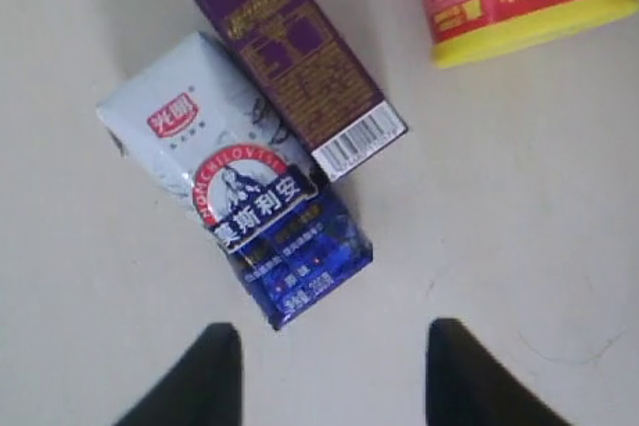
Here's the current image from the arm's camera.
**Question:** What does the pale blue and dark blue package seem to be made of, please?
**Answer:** It seems to be made of coated paperboard, like a drink carton.

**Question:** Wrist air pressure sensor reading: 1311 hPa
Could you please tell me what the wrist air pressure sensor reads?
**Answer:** 1311 hPa

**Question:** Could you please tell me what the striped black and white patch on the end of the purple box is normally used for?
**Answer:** Scanning the product at checkout

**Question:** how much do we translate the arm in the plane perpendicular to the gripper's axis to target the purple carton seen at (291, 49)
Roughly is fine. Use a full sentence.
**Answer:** Aiming the tool tip at the purple carton seen at (291, 49) without moving forward requires 1 centimetre left and 4 centimetres up.

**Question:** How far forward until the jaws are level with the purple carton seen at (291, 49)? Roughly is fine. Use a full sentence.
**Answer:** Along the tool axis, the purple carton seen at (291, 49) sits beyond the tool tip by 12 centimetres.

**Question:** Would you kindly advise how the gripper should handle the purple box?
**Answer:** Grip its sides gently, without crushing it

